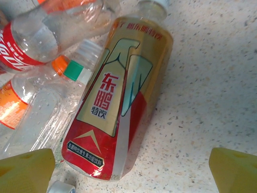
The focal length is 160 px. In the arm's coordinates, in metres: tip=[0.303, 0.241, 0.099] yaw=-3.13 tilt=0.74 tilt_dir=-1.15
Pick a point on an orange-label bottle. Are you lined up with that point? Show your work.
Orange-label bottle: pixel (12, 104)
Spot straight below the gripper: (158, 144)
Error right in the picture ≈ -0.167 m
Error up in the picture ≈ 0.048 m
Picture right, in the arm's axes = (cos(yaw), sin(yaw)) = (cos(-3.13), sin(-3.13)) = (-1.000, -0.012)
Picture up, in the arm's axes = (-sin(yaw), cos(yaw)) = (0.012, -1.000)
Move = error right · picture right + error up · picture up = -0.167 · (-1.000, -0.012) + 0.048 · (0.012, -1.000) = (0.168, -0.046) m
New position = tip + move = (0.303, 0.241) + (0.168, -0.046) = (0.471, 0.195) m
Distance to move = √(0.168² + (-0.046)²) = 0.174 m
Lined up (within 0.02 m)? 0.174 ≥ 0.02, so no
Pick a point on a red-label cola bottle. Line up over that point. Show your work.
Red-label cola bottle: pixel (24, 44)
Spot straight below the gripper: (158, 144)
Error right in the picture ≈ -0.141 m
Error up in the picture ≈ 0.117 m
Picture right, in the arm's axes = (cos(yaw), sin(yaw)) = (cos(-3.13), sin(-3.13)) = (-1.000, -0.012)
Picture up, in the arm's axes = (-sin(yaw), cos(yaw)) = (0.012, -1.000)
Move = error right · picture right + error up · picture up = -0.141 · (-1.000, -0.012) + 0.117 · (0.012, -1.000) = (0.142, -0.115) m
New position = tip + move = (0.303, 0.241) + (0.142, -0.115) = (0.445, 0.126) m
Distance to move = √(0.142² + (-0.115)²) = 0.183 m
Lined up before moving (within 0.02 m)? 0.183 ≥ 0.02, so no
